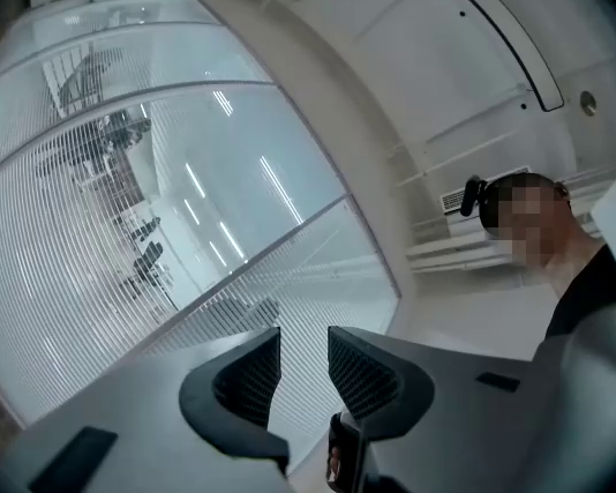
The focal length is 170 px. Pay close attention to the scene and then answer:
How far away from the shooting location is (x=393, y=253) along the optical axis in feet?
5.043

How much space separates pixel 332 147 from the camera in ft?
4.204

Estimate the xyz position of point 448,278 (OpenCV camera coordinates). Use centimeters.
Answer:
(154.4, 36.0, 161.5)

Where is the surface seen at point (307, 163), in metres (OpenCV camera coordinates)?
(-0.002, -0.563, 1.108)

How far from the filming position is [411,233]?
190.4 cm

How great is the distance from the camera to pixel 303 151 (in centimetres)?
111.6

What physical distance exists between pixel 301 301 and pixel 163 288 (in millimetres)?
630

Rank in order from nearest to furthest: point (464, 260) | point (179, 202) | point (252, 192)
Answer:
point (179, 202) → point (252, 192) → point (464, 260)

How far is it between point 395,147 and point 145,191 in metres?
2.209

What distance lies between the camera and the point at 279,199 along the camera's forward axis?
0.922m

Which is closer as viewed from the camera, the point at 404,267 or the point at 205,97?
the point at 205,97

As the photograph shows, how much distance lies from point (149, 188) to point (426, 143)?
2.276 m

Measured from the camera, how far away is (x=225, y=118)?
31.40 inches

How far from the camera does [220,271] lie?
673 millimetres

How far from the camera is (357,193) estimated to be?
1.340 m

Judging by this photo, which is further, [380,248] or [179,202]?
[380,248]

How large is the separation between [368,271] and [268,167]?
3.286 feet

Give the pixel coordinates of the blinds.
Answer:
(107, 239)
